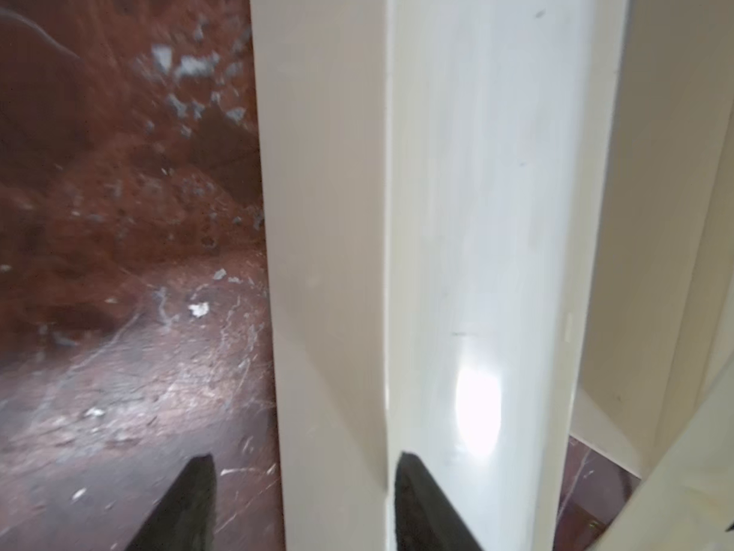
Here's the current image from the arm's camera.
Tell me how far into the scene the surface at <398, 506> sits, measured from the camera.
Options: 7.2 in | 3.9 in | 13.2 in
Answer: 3.9 in
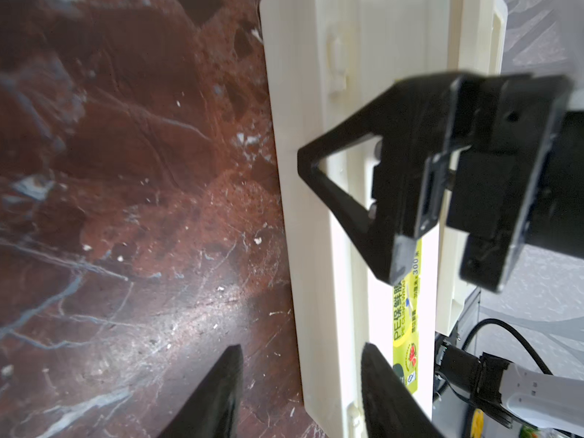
Tell me how far into the scene the surface at <87, 38> sits, measured from the camera.
Options: 7.1 in | 10.7 in | 4.8 in
Answer: 4.8 in
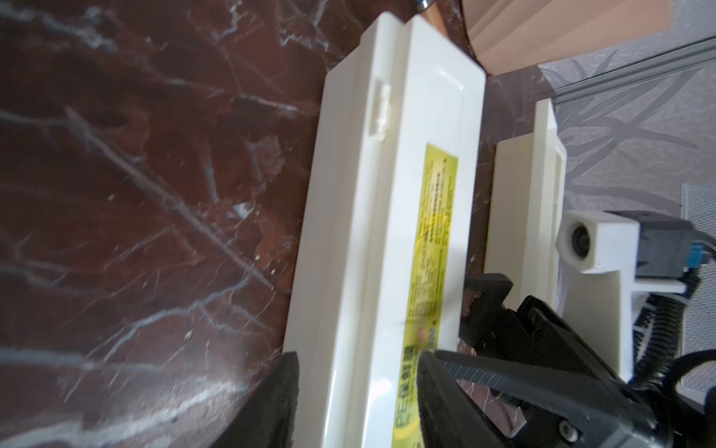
Tell me how far into the scene the surface at <627, 99> sits, measured from the camera.
Options: 88.0 in | 23.7 in | 12.3 in | 45.6 in
Answer: 23.7 in
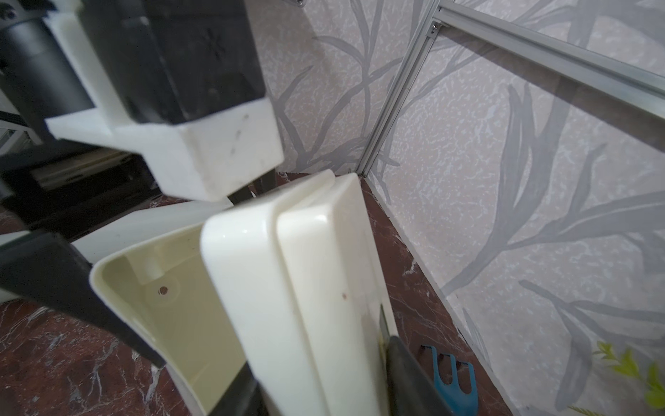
Tell me how far into the scene the surface at <51, 217> sits, measured from the camera.
Options: 3.5 in | 2.5 in
Answer: 3.5 in
